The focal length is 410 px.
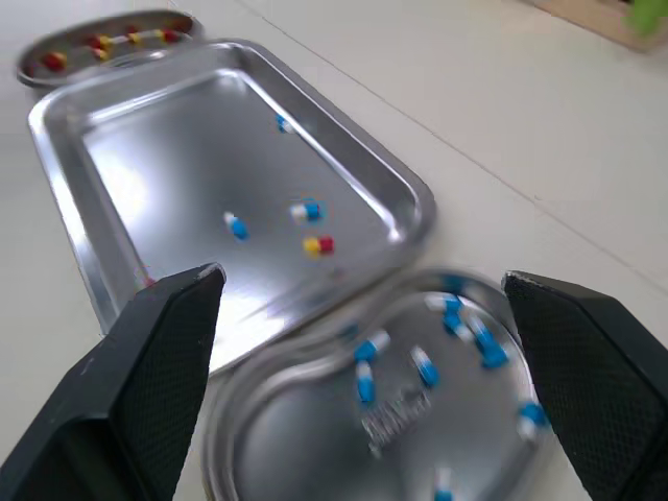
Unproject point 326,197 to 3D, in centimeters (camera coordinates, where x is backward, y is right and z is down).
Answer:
(-30.1, -0.7, -4.0)

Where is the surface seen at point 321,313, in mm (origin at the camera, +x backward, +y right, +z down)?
(-230, -7, 34)

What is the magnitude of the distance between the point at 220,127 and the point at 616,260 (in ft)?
1.043

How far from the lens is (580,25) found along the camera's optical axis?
17.25 inches

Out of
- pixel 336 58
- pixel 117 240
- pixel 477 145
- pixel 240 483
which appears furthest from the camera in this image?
pixel 336 58

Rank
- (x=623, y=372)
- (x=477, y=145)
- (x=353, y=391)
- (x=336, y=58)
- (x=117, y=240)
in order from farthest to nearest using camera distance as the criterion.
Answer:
(x=336, y=58) → (x=477, y=145) → (x=117, y=240) → (x=353, y=391) → (x=623, y=372)

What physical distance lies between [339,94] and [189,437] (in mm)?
356

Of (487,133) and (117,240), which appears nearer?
(117,240)

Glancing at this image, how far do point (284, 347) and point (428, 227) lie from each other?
0.114m

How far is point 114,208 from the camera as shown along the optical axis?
0.297 metres

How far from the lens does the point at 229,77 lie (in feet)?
1.280

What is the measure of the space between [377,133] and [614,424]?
0.309 metres

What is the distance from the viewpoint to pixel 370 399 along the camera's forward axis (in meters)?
0.208

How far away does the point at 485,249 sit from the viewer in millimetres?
270

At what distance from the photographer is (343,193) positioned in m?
0.302

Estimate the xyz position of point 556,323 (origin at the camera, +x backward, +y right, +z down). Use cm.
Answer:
(-8.0, 4.4, 1.4)

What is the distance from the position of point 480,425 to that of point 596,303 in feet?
0.498

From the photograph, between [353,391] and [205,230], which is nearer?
[353,391]

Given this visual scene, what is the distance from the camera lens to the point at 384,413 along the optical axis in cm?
20.6

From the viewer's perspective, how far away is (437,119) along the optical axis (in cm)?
35.6

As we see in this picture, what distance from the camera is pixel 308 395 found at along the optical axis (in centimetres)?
21.1

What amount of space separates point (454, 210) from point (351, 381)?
14.6cm

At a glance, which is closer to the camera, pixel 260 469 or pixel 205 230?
pixel 260 469
